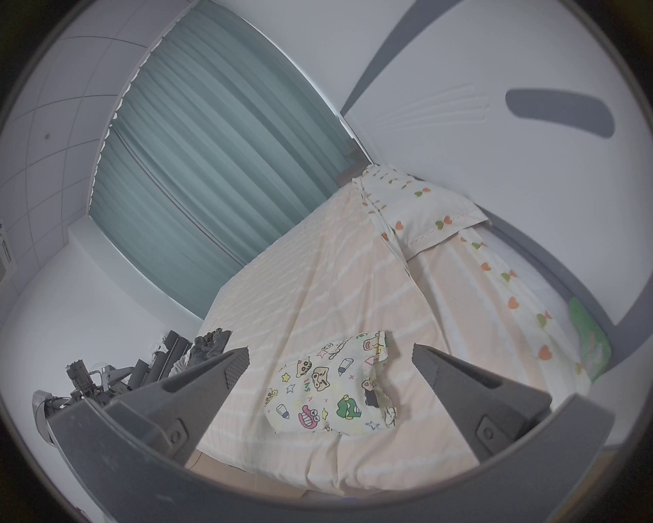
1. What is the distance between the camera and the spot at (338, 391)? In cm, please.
26.3
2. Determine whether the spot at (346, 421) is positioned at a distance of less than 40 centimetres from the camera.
yes
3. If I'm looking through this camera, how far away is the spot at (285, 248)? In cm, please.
119.1
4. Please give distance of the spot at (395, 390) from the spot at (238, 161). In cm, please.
185.4
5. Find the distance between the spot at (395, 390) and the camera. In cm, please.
24.7
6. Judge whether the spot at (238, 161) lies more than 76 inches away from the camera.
no
